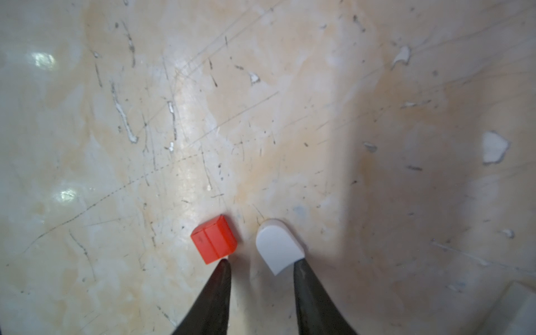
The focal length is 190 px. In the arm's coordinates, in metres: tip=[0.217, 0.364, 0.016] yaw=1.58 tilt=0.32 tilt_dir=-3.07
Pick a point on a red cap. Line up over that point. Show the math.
Red cap: pixel (213, 239)
Spot straight below the gripper: (263, 265)
Error right in the picture ~ -0.023 m
Error up in the picture ~ 0.017 m
Picture right, in the arm's axes = (cos(yaw), sin(yaw)) = (cos(1.58), sin(1.58)) = (-0.009, 1.000)
Picture up, in the arm's axes = (-sin(yaw), cos(yaw)) = (-1.000, -0.009)
Move = error right * picture right + error up * picture up = -0.023 * (-0.009, 1.000) + 0.017 * (-1.000, -0.009) = (-0.017, -0.023) m
Target = tip + move = (0.217, 0.364) + (-0.017, -0.023) = (0.200, 0.341) m
Distance to move = sqrt((-0.017)**2 + (-0.023)**2) = 0.029 m
Lined up to begin with (within 0.02 m)? 0.029 >= 0.02, so no
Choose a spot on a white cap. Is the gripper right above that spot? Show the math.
White cap: pixel (278, 244)
Spot straight below the gripper: (263, 265)
Error right in the picture ~ 0.008 m
Error up in the picture ~ 0.014 m
Picture right, in the arm's axes = (cos(yaw), sin(yaw)) = (cos(1.58), sin(1.58)) = (-0.009, 1.000)
Picture up, in the arm's axes = (-sin(yaw), cos(yaw)) = (-1.000, -0.009)
Move = error right * picture right + error up * picture up = 0.008 * (-0.009, 1.000) + 0.014 * (-1.000, -0.009) = (-0.014, 0.008) m
Target = tip + move = (0.217, 0.364) + (-0.014, 0.008) = (0.203, 0.372) m
Distance to move = sqrt((-0.014)**2 + 0.008**2) = 0.016 m
Lined up (within 0.02 m)? 0.016 < 0.02, so yes
